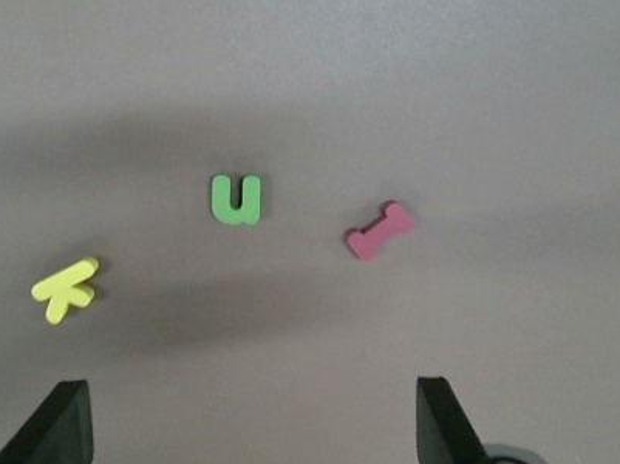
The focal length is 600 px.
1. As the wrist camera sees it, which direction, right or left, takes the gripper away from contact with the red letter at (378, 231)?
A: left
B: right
A
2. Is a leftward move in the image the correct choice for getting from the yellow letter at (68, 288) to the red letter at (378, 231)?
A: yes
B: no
B
